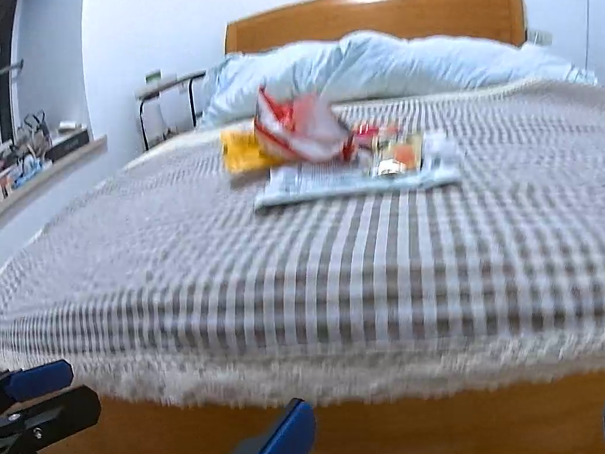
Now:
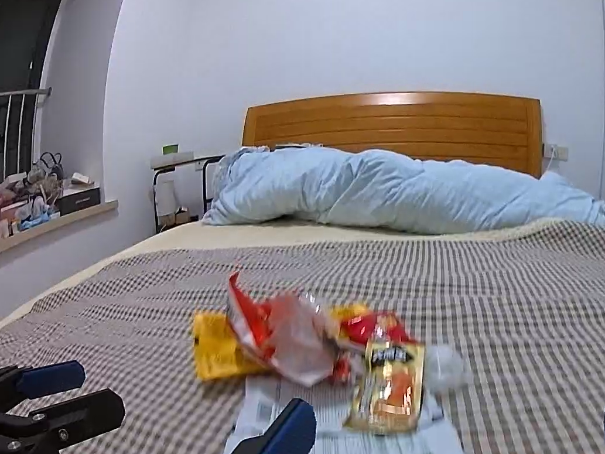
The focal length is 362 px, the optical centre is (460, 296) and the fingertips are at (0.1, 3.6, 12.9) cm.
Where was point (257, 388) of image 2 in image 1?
[280, 172]
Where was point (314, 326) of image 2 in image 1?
[330, 117]
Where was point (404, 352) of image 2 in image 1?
[405, 139]
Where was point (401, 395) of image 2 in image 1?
[403, 160]
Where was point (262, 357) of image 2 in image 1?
[286, 142]
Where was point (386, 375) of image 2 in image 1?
[390, 150]
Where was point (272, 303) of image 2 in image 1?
[294, 106]
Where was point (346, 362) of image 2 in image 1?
[355, 147]
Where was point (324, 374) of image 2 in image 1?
[339, 148]
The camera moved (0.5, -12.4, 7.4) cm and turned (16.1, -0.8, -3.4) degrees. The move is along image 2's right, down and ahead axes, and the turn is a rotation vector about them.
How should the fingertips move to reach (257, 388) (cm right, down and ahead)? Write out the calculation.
Same point in image 1: (280, 172)
Lens distortion: too large to triangulate
Depth ≈ 27.1 cm
Right of the camera ≈ -17.6 cm
Down from the camera ≈ 8.0 cm
Offset = (right, down, depth) - fingertips = (-17.6, 8.0, 27.1) - (0.1, 3.6, 12.9) = (-17.7, 4.4, 14.2) cm
Between the fingers? no
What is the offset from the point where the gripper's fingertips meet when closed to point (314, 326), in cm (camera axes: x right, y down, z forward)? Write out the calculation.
Same point in image 1: (330, 117)
Lens distortion: too large to triangulate
Depth ≈ 28.7 cm
Right of the camera ≈ -12.4 cm
Down from the camera ≈ 2.5 cm
Offset = (right, down, depth) - fingertips = (-12.4, 2.5, 28.7) - (0.1, 3.6, 12.9) = (-12.5, -1.1, 15.8) cm
Between the fingers? no
